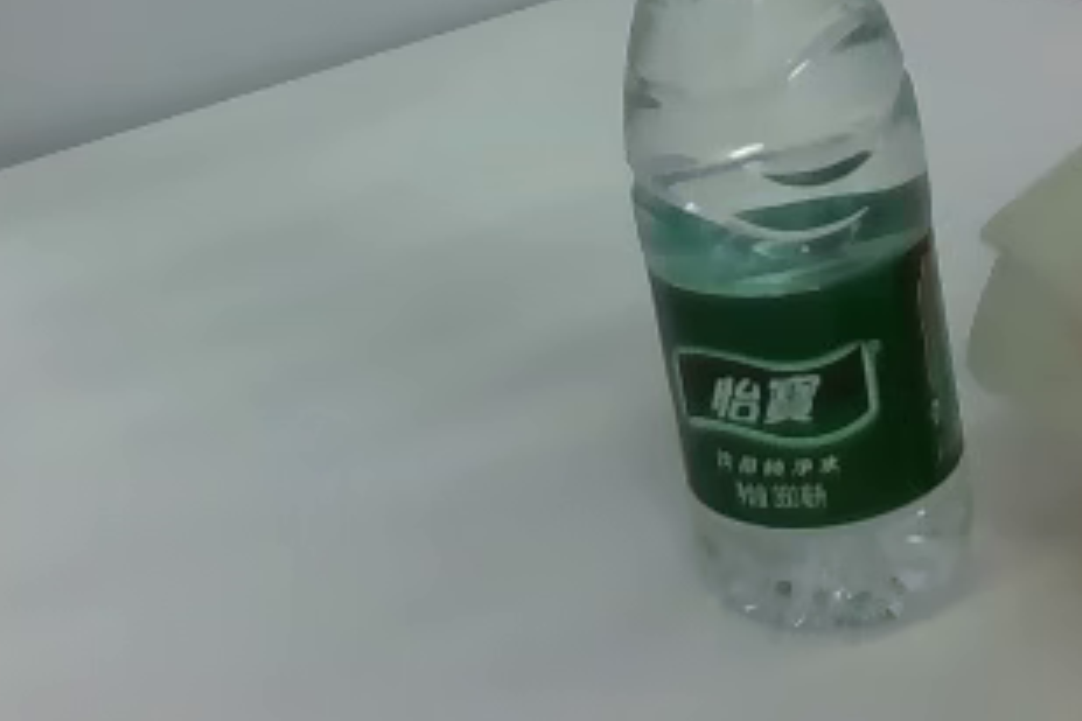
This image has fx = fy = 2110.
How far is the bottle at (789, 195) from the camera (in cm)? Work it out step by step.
Real span ≈ 5.8 cm
Endpoints: (637, 217), (925, 176)
Span in pixels = √((925 − 637)² + (217 − 176)²) = 291 px
Depth = focal length × real span ÷ span in pixels = 2110 × 5.8 ÷ 291 = 42.1 cm
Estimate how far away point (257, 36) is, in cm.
90.5
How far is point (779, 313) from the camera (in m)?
0.416
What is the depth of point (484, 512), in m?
0.533
